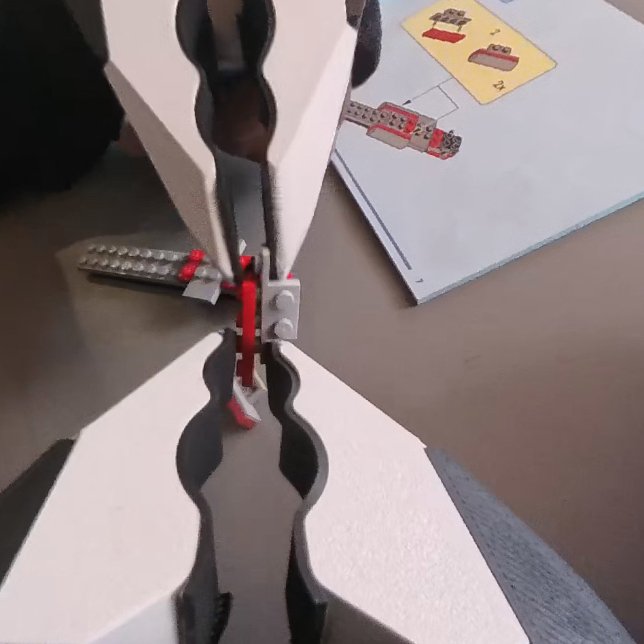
Quick one: depth of the brown table at (524,409) (centimeters)? 17.0 cm
How far off is the grey studded plate at (132,265) from whoever took this picture (centimeters)? 25.7 cm
How much more remote from the camera is pixel (43,386) than pixel (525,263) (centimeters)? 3.8 cm
Which object lies further away from the lens, pixel (261,418) or pixel (268,357)? pixel (261,418)
Looking at this photo, what's the depth of pixel (602,509) (centimeters)? 14.8 cm
Is pixel (280,114) less than 6 cm from the camera? no
distance camera pixel (185,16)
[centimeters] 15.5 cm
